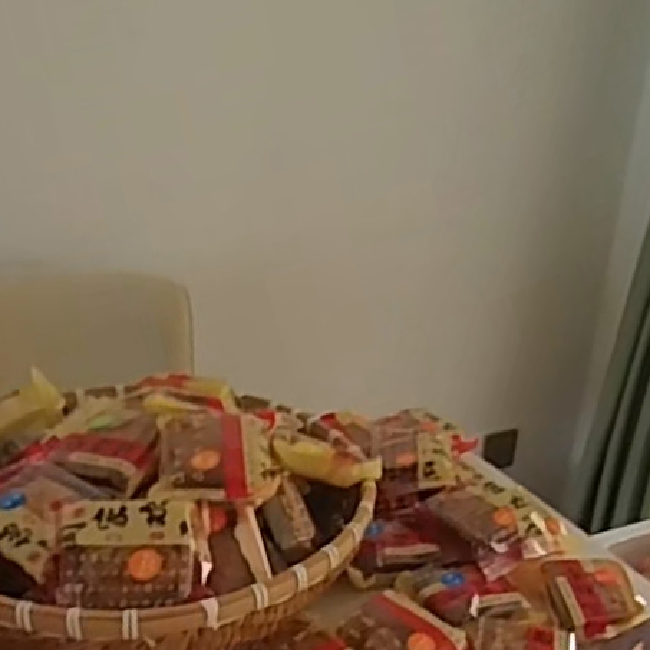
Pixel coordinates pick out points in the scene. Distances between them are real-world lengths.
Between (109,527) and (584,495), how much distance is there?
1.267m

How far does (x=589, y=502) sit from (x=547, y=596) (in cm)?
98.4

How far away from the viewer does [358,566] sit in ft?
2.375

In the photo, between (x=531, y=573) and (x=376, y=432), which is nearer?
(x=531, y=573)

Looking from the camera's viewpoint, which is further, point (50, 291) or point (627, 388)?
point (627, 388)

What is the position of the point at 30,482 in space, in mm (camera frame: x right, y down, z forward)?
(-204, 111, 634)

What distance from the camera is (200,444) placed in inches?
25.55

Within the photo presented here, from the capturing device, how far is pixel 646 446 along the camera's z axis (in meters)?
1.463

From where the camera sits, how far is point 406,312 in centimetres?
203.1

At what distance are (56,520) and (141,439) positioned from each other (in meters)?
0.093

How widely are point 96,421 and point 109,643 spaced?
195 mm

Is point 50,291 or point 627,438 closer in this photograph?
point 50,291

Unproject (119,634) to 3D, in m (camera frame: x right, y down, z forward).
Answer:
(-0.126, 0.191, 0.551)

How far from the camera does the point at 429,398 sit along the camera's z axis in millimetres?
2015

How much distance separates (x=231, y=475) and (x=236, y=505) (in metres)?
0.023

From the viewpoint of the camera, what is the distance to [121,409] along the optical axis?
71.5 cm

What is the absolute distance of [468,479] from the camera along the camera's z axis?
80.4cm

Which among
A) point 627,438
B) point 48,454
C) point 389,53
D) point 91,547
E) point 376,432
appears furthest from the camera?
point 389,53

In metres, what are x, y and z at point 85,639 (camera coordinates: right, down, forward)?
(-0.147, 0.194, 0.551)

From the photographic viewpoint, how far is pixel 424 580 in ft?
2.324

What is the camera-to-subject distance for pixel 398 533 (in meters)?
0.756

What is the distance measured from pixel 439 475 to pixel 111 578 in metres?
0.331

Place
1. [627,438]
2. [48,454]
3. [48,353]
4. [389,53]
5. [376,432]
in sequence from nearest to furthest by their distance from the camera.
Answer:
1. [48,454]
2. [376,432]
3. [48,353]
4. [627,438]
5. [389,53]
